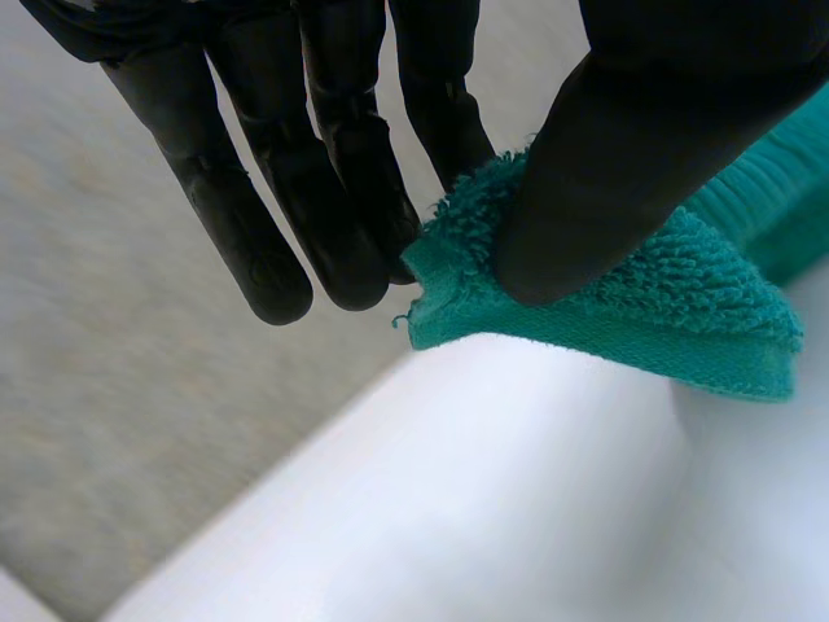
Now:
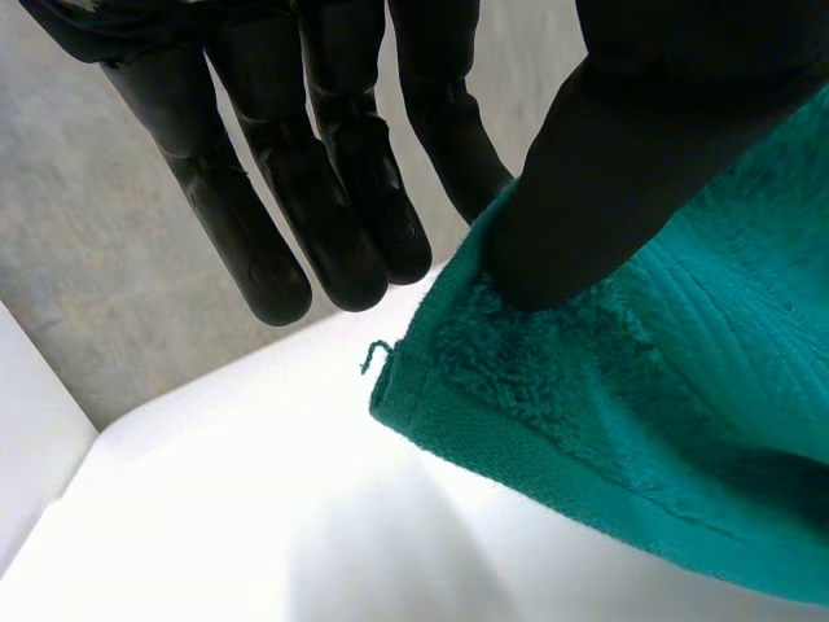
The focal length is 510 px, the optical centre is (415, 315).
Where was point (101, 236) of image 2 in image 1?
[55, 426]
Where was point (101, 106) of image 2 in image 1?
[36, 299]
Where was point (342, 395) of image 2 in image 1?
[345, 522]
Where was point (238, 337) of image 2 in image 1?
[219, 489]
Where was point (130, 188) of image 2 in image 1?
[78, 370]
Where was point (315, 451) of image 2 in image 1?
[336, 590]
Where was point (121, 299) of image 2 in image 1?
[87, 486]
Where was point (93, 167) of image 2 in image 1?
[37, 360]
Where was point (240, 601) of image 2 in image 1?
out of view
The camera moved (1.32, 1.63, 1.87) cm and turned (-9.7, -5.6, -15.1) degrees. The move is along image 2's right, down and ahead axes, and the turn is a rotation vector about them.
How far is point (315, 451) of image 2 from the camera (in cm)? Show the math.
Match in image 1: (336, 590)
Lens distortion: small
Without the rotation = (336, 590) rotated by (9.7, 5.6, 15.1) degrees = (337, 464)
Shift in x = 337 − 315 = 22 px
Pixels from centre = 337 − 415 = -78 px
Depth = (focal length × move right − pixels from centre × move ahead) / shift = (510 × 1.32 − (-78) × 1.87) / 22 = (673.2 − (-145.86)) / 22 = 819.06 / 22 = 37.2 cm
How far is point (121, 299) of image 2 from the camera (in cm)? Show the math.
Match in image 1: (87, 486)
Lens distortion: small
Without the rotation = (87, 486) rotated by (9.7, 5.6, 15.1) degrees = (141, 312)
Shift in x = 141 − 121 = 20 px
Pixels from centre = 141 − 415 = -274 px
Depth = (focal length × move right − pixels from centre × move ahead) / shift = (510 × 1.32 − (-274) × 1.87) / 20 = (673.2 − (-512.38)) / 20 = 1185.58 / 20 = 59.3 cm
